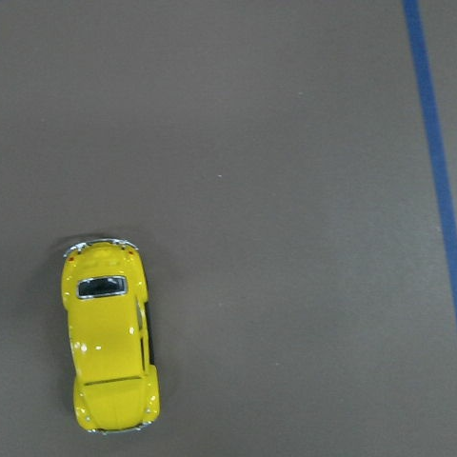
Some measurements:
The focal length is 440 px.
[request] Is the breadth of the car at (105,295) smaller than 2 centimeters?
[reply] no
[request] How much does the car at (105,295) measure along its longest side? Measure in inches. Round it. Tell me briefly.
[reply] From one end to the other, the car at (105,295) is roughly 4 inches.
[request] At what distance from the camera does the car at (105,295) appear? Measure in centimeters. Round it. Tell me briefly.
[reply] The car at (105,295) has a depth from the camera of 23 centimeters.
